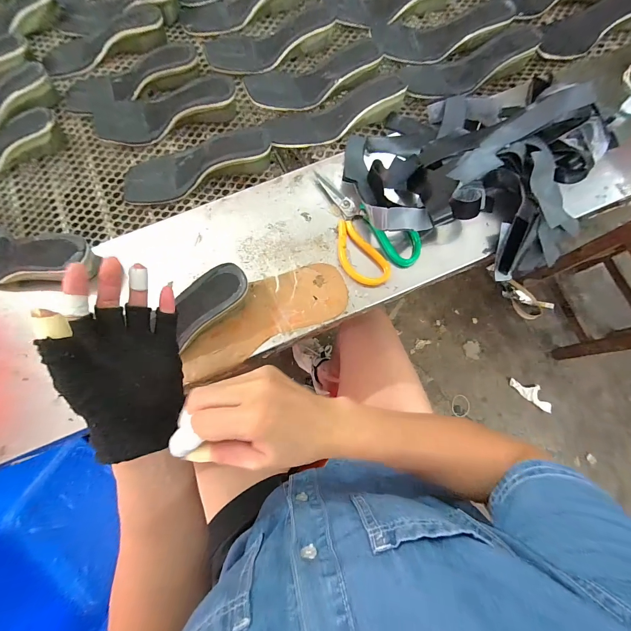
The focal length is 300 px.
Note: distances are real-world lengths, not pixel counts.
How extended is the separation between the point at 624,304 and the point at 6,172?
5.513 ft

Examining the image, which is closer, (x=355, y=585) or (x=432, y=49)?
(x=355, y=585)

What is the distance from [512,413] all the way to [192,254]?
1.119 m

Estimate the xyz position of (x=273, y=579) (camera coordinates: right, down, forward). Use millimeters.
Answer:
(-28, 175, 200)

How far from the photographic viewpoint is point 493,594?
0.503 ft

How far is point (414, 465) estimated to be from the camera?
0.838 ft

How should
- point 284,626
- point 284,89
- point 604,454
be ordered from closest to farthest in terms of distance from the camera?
point 284,626 < point 284,89 < point 604,454

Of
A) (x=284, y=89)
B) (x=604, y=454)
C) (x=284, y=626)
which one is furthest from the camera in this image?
(x=604, y=454)

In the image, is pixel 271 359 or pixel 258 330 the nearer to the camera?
pixel 258 330

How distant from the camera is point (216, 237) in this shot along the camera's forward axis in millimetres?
429

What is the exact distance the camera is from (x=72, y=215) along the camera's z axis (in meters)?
0.473

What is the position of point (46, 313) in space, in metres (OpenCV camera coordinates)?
(-0.178, -0.002, 0.200)

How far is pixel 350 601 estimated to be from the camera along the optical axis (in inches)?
6.82

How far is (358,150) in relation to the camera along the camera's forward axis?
0.447 metres

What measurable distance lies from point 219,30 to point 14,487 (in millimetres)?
1311

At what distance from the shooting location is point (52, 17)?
0.559m

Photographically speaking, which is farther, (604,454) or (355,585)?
(604,454)

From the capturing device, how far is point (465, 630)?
0.144 meters

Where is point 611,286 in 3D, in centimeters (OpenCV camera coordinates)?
(105.6, -10.4, 107.9)

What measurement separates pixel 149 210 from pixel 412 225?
15.47 inches

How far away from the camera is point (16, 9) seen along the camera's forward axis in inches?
21.93

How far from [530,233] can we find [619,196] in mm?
145

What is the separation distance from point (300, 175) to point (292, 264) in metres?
0.143
